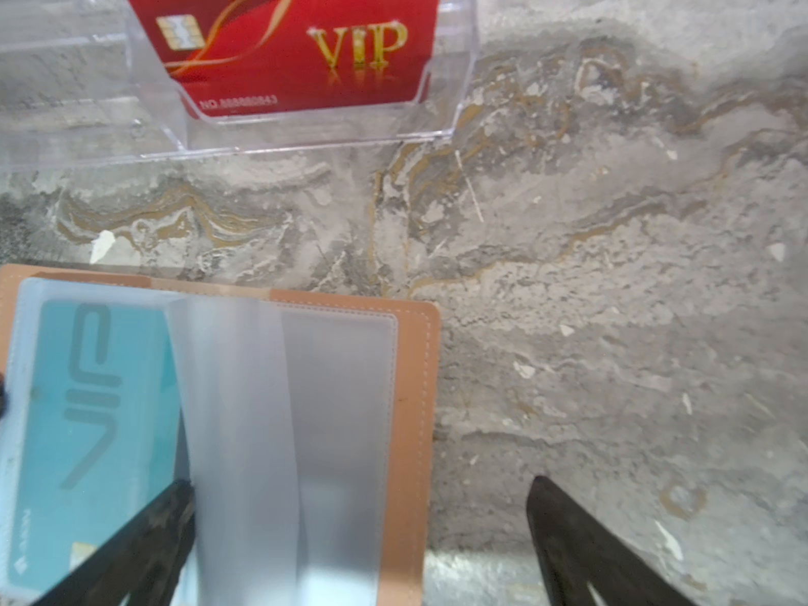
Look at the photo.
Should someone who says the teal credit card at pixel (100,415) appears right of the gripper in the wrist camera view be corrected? yes
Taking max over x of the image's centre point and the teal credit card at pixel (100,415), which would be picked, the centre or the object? the centre
